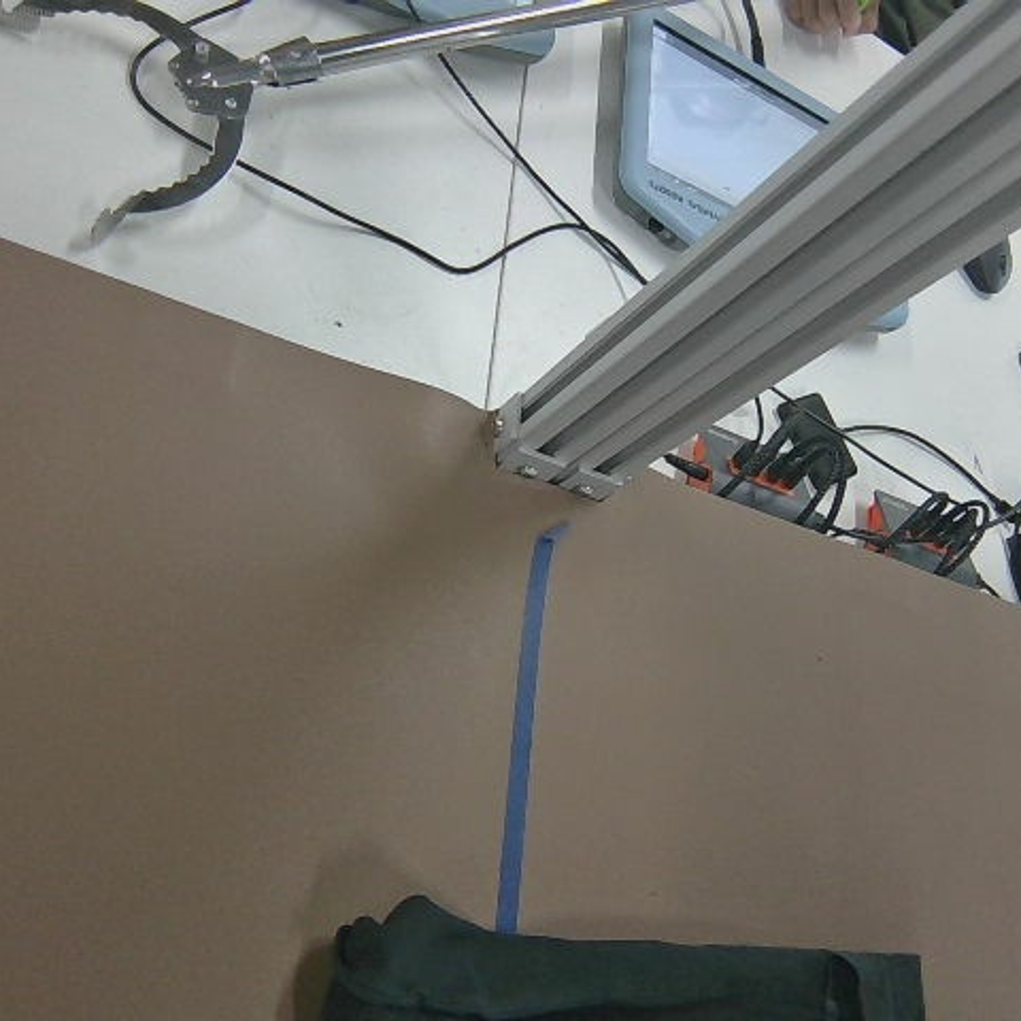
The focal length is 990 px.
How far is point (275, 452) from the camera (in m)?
0.425
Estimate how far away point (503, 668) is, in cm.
44.9
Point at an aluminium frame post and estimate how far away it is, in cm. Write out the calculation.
Location: (854, 237)
Edges: (818, 137), (915, 292)
Apparent size = √((915 − 818)² + (292 − 137)²) = 183 px
True size ≈ 6.3 cm
Depth = focal length × true size / apparent size = 990 × 6.3 / 183 = 34.1 cm
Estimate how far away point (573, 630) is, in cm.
47.6
